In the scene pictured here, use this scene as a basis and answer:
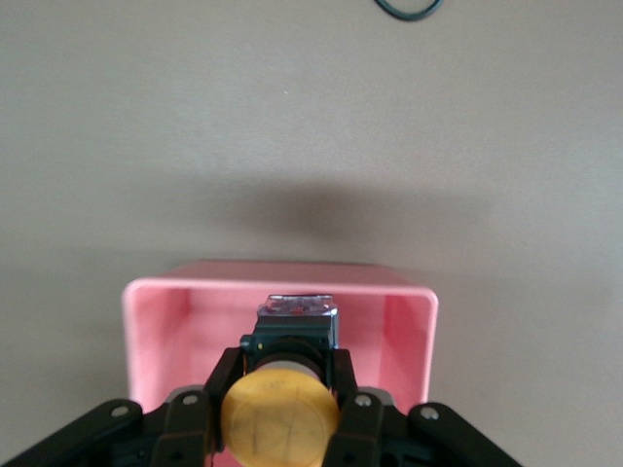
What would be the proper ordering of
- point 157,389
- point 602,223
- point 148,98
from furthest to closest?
point 602,223 > point 148,98 > point 157,389

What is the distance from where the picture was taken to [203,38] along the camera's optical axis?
217 mm

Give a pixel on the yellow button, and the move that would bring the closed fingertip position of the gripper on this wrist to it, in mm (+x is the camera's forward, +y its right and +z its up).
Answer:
[281, 417], offset (-46, 1, 2)

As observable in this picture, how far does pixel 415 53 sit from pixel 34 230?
0.256m

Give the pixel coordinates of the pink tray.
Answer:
(283, 281)

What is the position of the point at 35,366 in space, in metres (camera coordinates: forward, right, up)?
(0.244, -0.182, -0.086)

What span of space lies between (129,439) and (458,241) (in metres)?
0.207

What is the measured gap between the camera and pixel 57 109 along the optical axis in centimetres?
22.0

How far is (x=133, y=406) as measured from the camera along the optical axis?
0.113 metres

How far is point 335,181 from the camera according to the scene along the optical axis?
0.763 feet

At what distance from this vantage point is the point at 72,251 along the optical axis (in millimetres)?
234

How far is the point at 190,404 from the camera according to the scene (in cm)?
11.5

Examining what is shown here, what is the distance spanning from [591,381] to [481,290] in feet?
0.354

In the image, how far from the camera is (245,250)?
0.779 ft

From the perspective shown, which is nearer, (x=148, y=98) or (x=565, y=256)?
(x=148, y=98)

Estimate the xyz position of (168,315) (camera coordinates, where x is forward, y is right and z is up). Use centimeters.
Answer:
(20.8, -8.0, -4.5)

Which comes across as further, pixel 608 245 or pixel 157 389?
pixel 608 245

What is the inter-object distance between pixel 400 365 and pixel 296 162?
13.4 centimetres

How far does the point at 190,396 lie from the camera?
4.66 inches
